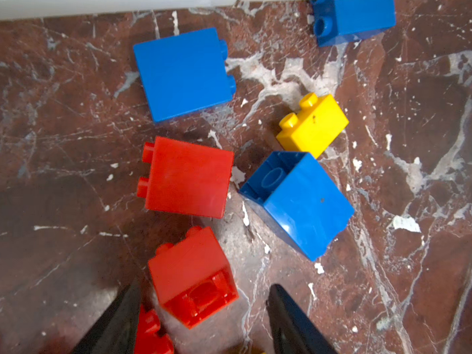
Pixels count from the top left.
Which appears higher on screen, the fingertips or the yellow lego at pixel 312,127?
The yellow lego at pixel 312,127
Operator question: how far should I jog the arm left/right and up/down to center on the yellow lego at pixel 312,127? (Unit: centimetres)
right by 5.9, up by 5.3
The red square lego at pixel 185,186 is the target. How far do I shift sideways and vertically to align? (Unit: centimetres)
left by 0.7, up by 3.3
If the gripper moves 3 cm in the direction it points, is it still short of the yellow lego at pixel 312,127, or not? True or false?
True
